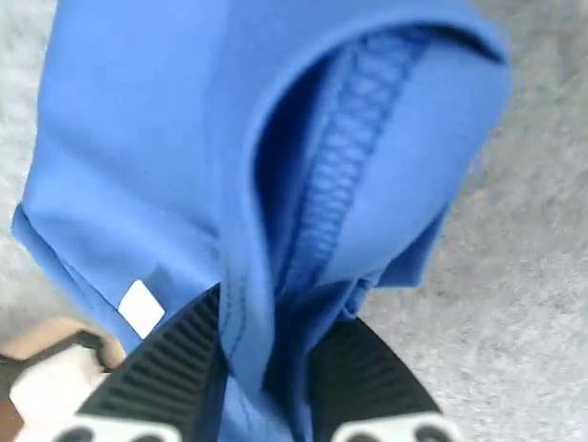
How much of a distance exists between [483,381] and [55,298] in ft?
0.78

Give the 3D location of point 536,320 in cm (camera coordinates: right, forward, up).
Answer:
(11.9, 21.1, -4.9)

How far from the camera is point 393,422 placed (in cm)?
7.5

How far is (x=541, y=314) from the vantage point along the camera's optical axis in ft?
0.69

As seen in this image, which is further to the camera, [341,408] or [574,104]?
[574,104]

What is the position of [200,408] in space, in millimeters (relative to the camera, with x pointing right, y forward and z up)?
(-18, 85, -37)

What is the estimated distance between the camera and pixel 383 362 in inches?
3.72

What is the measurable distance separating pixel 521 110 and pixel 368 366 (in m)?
0.12

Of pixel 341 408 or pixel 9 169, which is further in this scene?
pixel 9 169

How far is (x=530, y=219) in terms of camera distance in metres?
0.18

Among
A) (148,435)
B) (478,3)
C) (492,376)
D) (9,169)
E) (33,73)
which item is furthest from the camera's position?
(492,376)

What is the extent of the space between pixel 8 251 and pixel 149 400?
0.18m

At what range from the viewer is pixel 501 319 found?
213 millimetres

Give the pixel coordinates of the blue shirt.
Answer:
(204, 133)

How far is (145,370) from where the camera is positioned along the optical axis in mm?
90

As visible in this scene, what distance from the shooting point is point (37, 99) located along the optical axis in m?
0.17

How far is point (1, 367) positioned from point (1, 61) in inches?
7.48

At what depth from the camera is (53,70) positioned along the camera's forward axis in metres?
0.16
